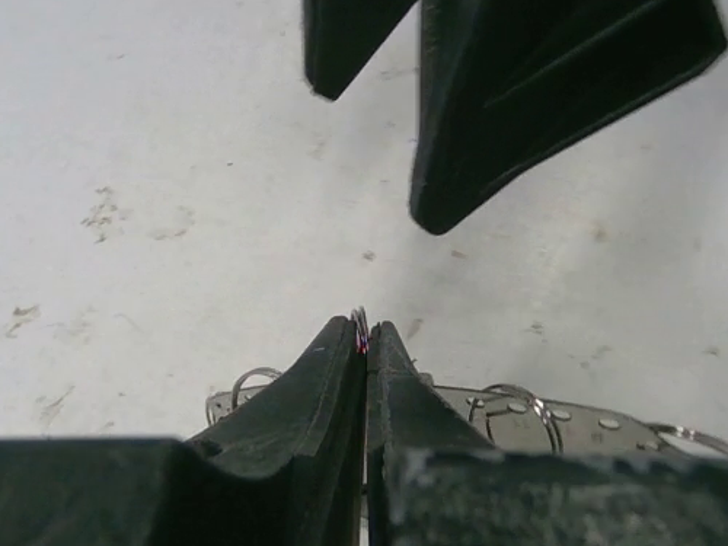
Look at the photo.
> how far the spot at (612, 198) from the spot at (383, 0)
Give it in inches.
About 6.1 in.
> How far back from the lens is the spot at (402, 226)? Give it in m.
About 0.313 m.
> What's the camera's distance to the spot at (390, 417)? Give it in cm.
About 8.6 cm.
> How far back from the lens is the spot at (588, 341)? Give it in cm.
About 26.7 cm.
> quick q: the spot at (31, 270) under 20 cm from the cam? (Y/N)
N.
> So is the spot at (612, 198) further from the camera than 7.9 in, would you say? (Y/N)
Y.
